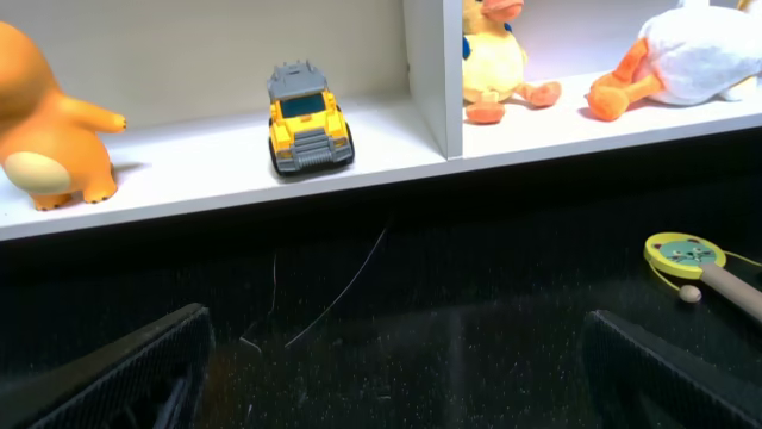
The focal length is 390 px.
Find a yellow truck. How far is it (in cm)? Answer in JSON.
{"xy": [311, 135], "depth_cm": 28.4}
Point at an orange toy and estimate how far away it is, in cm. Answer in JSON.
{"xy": [54, 155], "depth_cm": 27.9}
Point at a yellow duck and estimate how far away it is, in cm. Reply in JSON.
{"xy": [493, 53], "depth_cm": 33.9}
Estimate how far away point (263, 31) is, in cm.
40.7
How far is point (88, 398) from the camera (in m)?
0.06
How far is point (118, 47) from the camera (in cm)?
40.2
